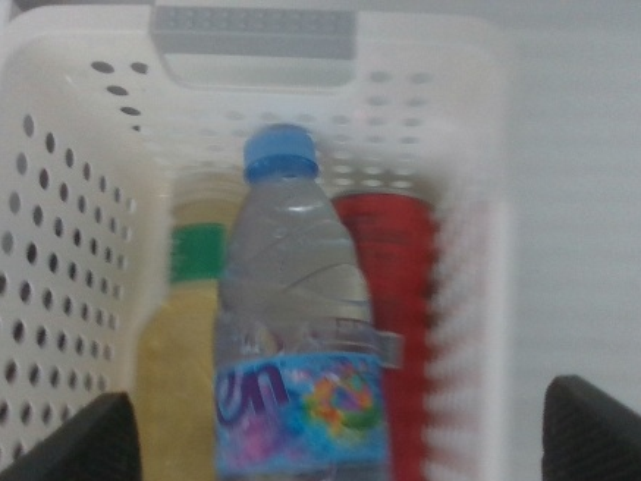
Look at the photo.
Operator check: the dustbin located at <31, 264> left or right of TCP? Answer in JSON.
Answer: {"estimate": "left"}
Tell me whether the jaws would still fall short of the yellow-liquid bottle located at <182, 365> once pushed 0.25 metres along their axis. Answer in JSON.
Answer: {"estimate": false}
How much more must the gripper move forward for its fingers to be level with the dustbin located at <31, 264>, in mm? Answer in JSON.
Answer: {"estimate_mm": 137}
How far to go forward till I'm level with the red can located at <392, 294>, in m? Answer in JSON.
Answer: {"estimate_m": 0.173}
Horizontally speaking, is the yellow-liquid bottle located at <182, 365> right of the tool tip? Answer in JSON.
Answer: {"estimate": false}
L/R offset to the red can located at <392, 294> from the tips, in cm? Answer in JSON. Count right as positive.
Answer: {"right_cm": 2.6}
